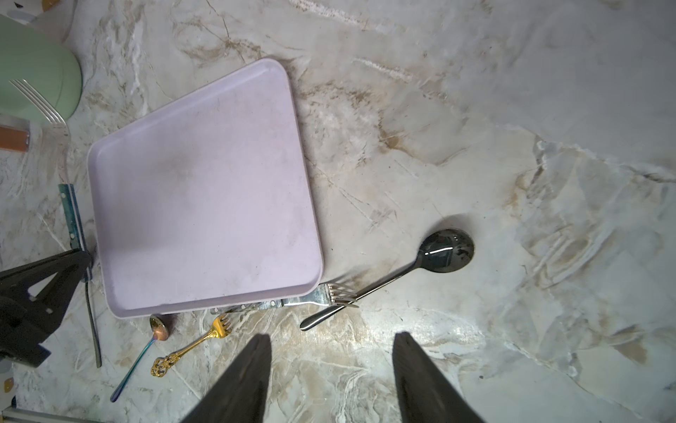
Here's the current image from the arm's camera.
Suppose someone at the camera is told the black spoon at [387, 280] is rightward of the ornate gold fork at [192, 345]. Were they told the truth?

yes

If the screen darkens row by row starting at the bottom, which of the ornate gold fork at [192, 345] or the black spoon at [387, 280] goes dark first?

the ornate gold fork

